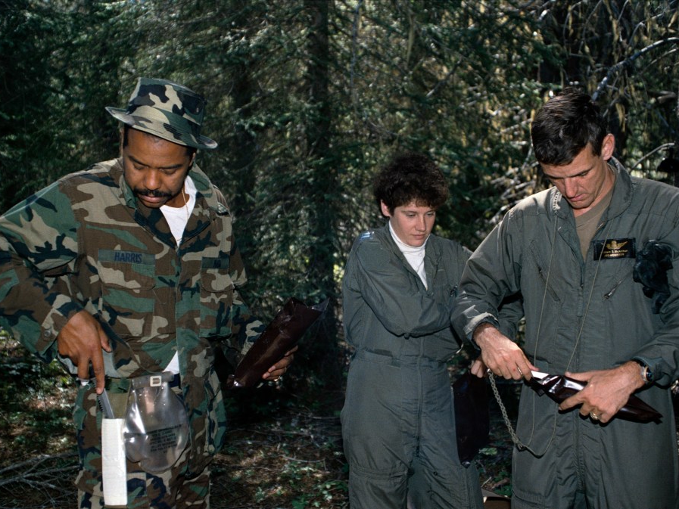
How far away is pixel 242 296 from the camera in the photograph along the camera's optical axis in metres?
6.04

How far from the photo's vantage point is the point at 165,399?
2.66 meters

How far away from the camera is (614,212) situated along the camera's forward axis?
2.67 meters

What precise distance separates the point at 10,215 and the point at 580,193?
225 centimetres

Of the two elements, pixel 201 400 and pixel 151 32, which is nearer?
pixel 201 400

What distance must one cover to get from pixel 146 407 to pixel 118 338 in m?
0.30

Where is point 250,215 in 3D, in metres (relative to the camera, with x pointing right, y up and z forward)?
(-0.85, 0.37, 6.25)

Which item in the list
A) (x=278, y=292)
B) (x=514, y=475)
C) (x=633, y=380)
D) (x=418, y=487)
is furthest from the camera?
(x=278, y=292)

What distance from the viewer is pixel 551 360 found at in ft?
9.07

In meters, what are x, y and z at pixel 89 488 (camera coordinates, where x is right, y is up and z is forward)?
(-0.99, -0.92, 2.60)

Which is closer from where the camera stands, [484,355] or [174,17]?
[484,355]

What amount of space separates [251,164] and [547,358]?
413 cm

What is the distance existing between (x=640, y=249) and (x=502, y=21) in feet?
14.4

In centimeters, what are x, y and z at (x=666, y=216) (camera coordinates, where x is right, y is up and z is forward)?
(127, 15, 260)

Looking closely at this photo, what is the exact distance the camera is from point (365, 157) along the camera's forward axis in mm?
6075

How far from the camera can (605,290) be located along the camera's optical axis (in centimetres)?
265

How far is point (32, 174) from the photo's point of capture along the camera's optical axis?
289 inches

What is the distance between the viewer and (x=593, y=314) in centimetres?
265

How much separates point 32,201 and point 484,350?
1.91 metres

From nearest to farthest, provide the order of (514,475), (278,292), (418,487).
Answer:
(514,475), (418,487), (278,292)

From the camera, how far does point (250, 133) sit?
6225 mm

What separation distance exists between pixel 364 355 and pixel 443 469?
0.68 meters

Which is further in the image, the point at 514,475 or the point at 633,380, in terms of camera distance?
the point at 514,475
